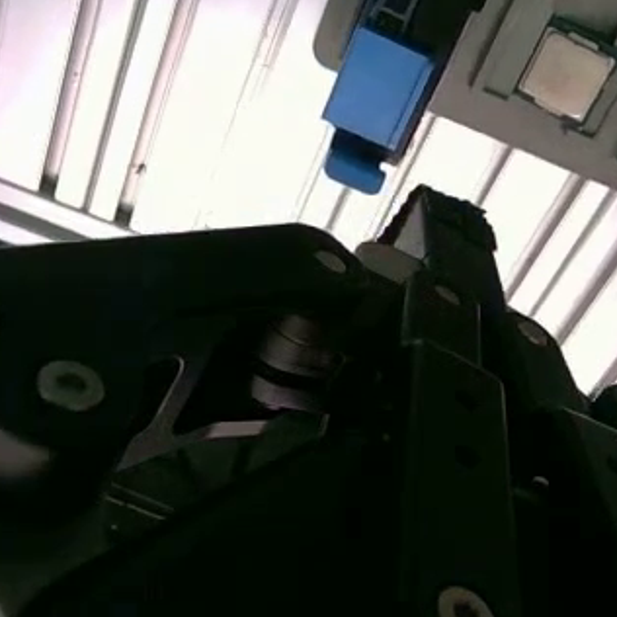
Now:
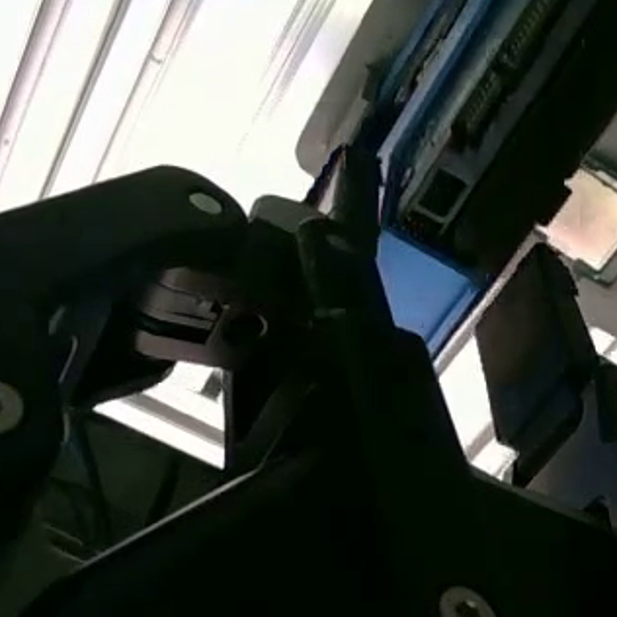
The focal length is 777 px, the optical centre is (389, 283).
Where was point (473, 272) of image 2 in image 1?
[431, 55]
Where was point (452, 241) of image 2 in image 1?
[412, 35]
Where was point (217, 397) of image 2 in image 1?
hidden
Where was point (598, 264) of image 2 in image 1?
[580, 116]
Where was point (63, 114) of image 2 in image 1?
[119, 43]
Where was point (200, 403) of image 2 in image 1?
hidden
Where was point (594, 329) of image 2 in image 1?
[589, 183]
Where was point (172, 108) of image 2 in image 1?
[208, 26]
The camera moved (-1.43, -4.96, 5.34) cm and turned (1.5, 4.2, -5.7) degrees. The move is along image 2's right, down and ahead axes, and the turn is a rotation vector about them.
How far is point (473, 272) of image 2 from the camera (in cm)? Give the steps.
In image 1: (431, 55)
Lens distortion: small
Without the rotation = (431, 55) rotated by (-1.5, -4.2, 5.7) degrees = (395, 80)
Disparity in y = 80 - 272 = -192 px
Pixels from centre = 80 - 283 = -203 px
Depth = (focal length · move down - pixels from centre · move ahead) / disparity = (777 · (-4.96) - (-203) · 5.34) / (-192) = (-3853.92 - (-1084.02)) / (-192) = -2769.9 / (-192) = 14.4 cm
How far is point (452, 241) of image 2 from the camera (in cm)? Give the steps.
In image 1: (412, 35)
Lens distortion: small
Without the rotation = (412, 35) rotated by (-1.5, -4.2, 5.7) degrees = (378, 58)
Disparity in y = 58 - 241 = -183 px
Pixels from centre = 58 - 283 = -225 px
Depth = (focal length · move down - pixels from centre · move ahead) / disparity = (777 · (-4.96) - (-225) · 5.34) / (-183) = (-3853.92 - (-1201.5)) / (-183) = -2652.42 / (-183) = 14.5 cm
